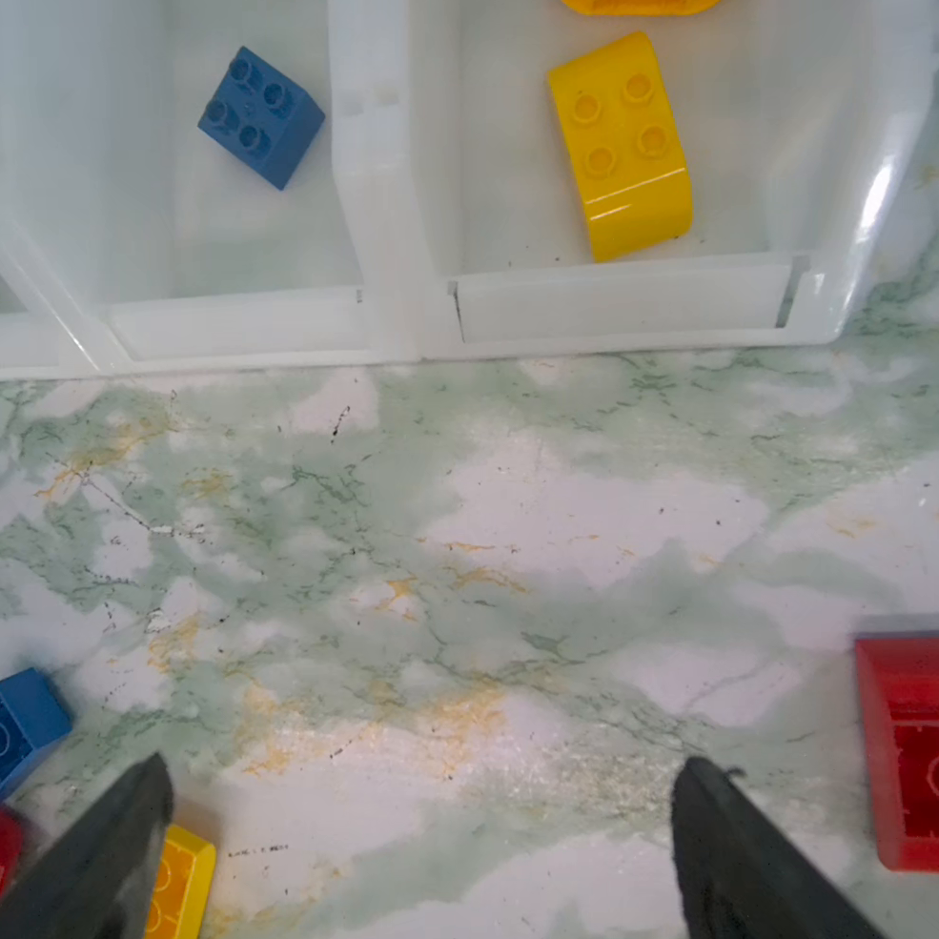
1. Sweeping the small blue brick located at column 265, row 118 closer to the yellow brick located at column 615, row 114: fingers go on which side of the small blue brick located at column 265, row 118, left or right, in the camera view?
left
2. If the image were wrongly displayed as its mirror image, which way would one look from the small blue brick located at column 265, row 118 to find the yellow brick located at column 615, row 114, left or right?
left
